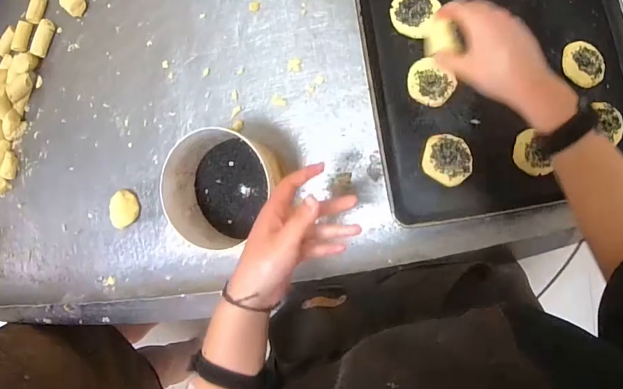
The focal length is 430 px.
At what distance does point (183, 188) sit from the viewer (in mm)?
587

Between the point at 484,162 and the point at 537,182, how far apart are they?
0.081 m

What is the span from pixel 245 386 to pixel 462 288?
243 mm

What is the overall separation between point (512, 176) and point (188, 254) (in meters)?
0.489

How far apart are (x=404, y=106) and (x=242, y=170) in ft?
0.791

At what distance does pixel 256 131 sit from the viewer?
614 mm

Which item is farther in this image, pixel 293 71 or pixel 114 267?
pixel 114 267

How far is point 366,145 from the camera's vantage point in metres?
0.585

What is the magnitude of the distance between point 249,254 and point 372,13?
0.385 meters

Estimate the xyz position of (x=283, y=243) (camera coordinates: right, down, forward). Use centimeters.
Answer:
(-2.5, 4.3, 38.1)

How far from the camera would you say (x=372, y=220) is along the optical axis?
58.8 cm

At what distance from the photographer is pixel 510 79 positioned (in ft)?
1.158

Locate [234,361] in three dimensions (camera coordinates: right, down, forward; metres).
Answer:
(-0.078, 0.161, 0.392)

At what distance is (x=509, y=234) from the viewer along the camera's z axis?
1.745 feet

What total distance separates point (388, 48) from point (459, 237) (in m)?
0.277

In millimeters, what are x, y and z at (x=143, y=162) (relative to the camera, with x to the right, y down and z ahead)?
(-272, -47, 658)

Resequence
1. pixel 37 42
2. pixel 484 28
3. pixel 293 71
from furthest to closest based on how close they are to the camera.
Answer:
1. pixel 37 42
2. pixel 293 71
3. pixel 484 28

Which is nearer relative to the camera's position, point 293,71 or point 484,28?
point 484,28

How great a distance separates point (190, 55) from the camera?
0.636 metres

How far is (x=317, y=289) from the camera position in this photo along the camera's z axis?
1.722 feet

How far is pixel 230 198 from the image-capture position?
23.93 inches

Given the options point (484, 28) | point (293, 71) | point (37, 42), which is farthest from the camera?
point (37, 42)
